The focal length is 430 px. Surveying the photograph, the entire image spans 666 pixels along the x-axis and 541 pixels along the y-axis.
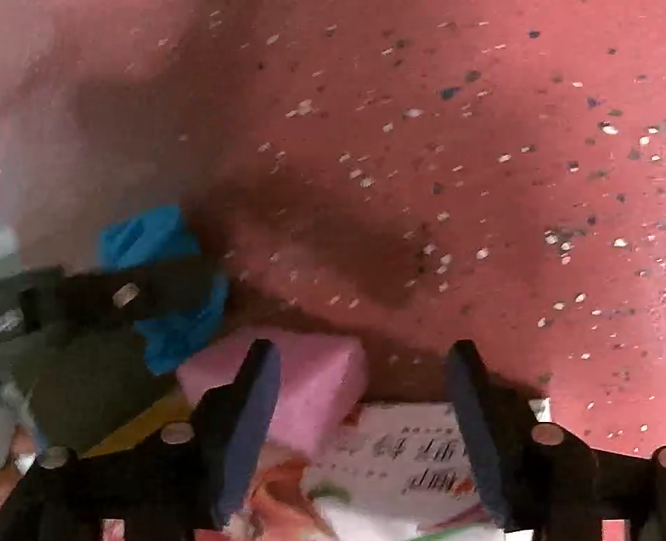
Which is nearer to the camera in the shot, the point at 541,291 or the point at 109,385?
the point at 541,291

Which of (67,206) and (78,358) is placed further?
(67,206)

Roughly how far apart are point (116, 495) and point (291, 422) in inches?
2.95

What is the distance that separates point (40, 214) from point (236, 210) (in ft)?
0.793

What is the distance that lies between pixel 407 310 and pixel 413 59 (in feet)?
0.271

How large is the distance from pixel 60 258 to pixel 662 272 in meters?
0.376

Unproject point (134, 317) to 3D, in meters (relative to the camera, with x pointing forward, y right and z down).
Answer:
(0.113, -0.056, 0.014)

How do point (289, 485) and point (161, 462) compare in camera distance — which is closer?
point (161, 462)

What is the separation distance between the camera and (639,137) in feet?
0.292

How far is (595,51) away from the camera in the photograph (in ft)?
0.285

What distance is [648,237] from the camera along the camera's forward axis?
0.097 meters

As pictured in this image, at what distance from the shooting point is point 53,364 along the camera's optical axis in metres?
0.224

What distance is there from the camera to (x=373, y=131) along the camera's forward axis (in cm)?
12.9

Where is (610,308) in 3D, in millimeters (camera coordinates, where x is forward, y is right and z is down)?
(110, 82, 13)

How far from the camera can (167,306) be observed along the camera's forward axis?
12.2cm

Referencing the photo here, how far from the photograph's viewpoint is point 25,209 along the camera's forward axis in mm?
321

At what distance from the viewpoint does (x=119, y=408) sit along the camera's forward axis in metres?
0.251

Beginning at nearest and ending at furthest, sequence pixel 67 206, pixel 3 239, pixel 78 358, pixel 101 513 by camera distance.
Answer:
pixel 101 513 < pixel 78 358 < pixel 67 206 < pixel 3 239

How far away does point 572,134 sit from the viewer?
0.099 m

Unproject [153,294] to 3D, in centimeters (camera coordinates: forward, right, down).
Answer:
(11.7, -5.2, 0.7)

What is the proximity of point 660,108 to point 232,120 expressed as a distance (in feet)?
0.475

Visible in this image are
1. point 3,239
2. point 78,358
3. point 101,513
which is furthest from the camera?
point 3,239

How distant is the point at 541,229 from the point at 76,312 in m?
0.127
